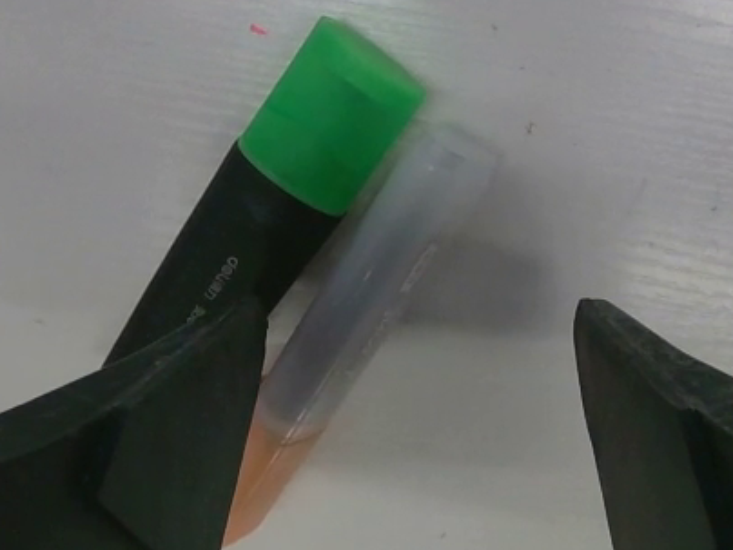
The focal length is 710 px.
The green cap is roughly 2.5 centimetres across.
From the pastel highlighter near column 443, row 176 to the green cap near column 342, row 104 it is 2.6 centimetres.
